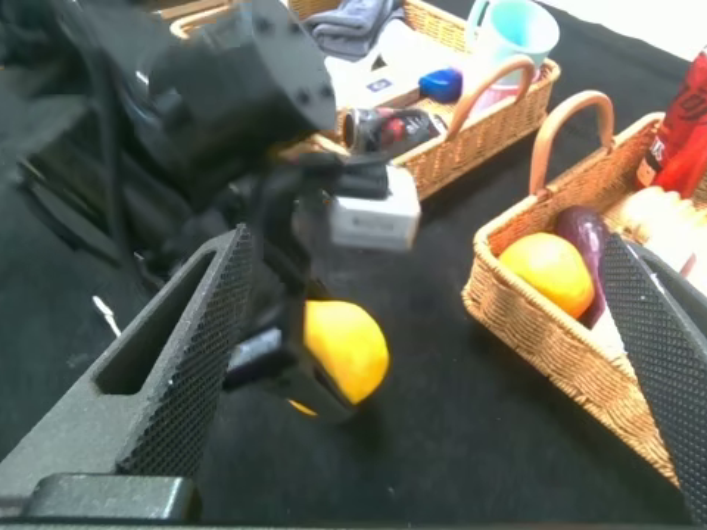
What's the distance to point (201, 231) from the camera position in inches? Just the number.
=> 9
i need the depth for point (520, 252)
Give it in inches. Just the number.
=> 14
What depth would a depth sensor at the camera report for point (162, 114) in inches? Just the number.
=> 8
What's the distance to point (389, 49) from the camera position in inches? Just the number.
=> 26
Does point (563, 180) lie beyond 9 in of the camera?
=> yes
